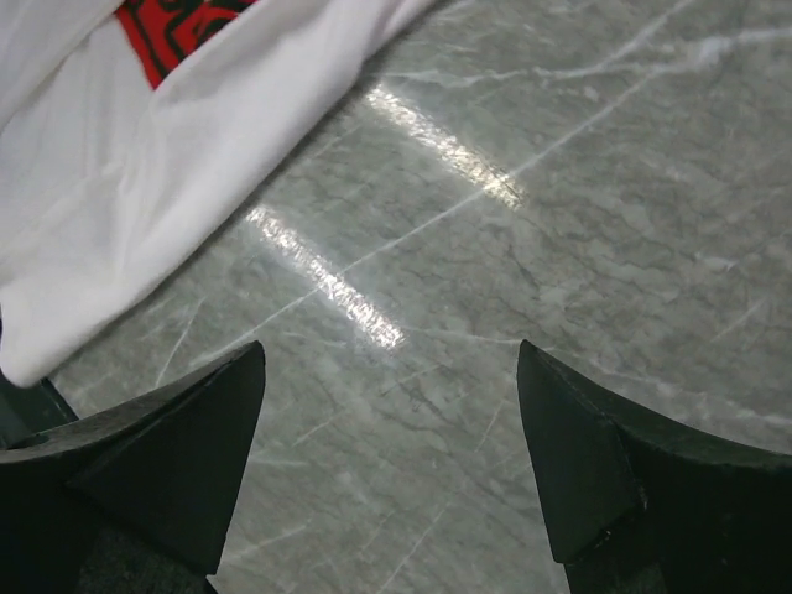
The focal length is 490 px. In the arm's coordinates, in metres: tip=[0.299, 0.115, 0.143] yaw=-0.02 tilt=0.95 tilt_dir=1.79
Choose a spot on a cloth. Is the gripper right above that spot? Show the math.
Cloth: pixel (150, 111)
Going straight down, the gripper lands at: (470, 336)
Error right in the image ~ -0.222 m
Error up in the image ~ 0.153 m
Image right, in the arm's axes = (cos(yaw), sin(yaw)) = (cos(-0.02), sin(-0.02)) = (1.000, -0.020)
Image up, in the arm's axes = (-sin(yaw), cos(yaw)) = (0.020, 1.000)
Move = error right * image right + error up * image up = -0.222 * (1.000, -0.020) + 0.153 * (0.020, 1.000) = (-0.219, 0.157) m
Target = tip + move = (0.299, 0.115) + (-0.219, 0.157) = (0.080, 0.272) m
Distance to move = sqrt((-0.219)**2 + 0.157**2) = 0.269 m
Lined up (within 0.02 m)? 0.269 >= 0.02, so no
